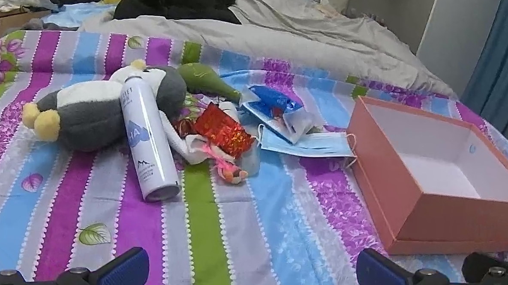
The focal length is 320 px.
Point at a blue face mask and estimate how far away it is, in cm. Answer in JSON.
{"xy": [310, 143], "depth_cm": 62.6}
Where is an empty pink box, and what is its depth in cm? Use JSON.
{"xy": [464, 225], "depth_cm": 42.3}
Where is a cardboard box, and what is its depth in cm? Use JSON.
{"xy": [12, 19], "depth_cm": 125.7}
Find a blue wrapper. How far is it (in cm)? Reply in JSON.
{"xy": [272, 103], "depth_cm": 63.2}
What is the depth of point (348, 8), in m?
2.08
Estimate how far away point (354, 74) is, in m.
0.92
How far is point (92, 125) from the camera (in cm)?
45.7
